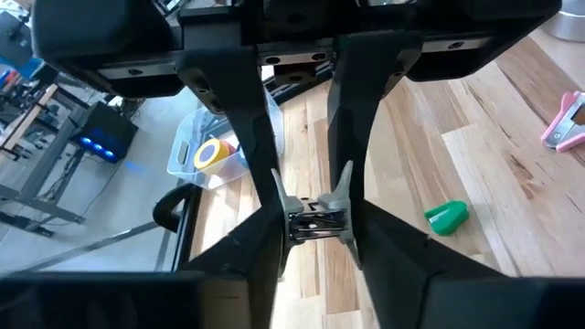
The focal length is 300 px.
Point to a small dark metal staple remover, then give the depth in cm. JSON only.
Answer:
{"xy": [318, 222], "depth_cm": 10.3}

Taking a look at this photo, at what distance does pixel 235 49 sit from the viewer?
0.101 metres

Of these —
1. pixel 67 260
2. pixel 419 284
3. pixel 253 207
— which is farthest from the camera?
pixel 67 260

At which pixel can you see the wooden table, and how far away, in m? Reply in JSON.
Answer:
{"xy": [475, 156], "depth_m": 0.319}

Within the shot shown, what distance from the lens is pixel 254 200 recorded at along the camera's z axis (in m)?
0.469

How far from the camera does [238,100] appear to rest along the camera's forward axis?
109 mm

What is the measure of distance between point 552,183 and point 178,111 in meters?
3.274

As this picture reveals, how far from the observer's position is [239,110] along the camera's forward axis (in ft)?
0.362

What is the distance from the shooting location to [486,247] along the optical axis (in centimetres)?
26.9

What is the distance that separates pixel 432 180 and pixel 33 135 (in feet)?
13.669

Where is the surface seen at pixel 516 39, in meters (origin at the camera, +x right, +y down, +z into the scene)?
(0.091, -0.052, 0.120)

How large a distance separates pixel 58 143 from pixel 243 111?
12.289 feet

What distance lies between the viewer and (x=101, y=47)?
98 mm

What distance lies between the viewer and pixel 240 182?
0.512 meters

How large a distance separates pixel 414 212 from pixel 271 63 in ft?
0.846

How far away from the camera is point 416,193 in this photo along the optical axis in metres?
0.334

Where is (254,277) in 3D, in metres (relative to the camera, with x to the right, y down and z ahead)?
(-0.008, 0.022, 0.059)

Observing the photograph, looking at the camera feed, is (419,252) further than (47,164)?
No

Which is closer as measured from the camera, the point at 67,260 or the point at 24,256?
the point at 67,260
